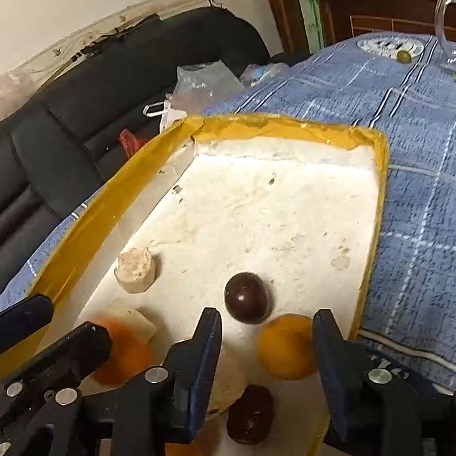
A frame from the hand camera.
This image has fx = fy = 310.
(1) Which one is closer up, the dark round fruit or the dark date?
Solution: the dark date
(2) I'm wondering whether the dark round fruit is less wide than 2 inches. Return a boolean.
Solution: true
(3) What's the range from the camera to the orange, in inches? Roughly is fine.
Solution: 5 inches
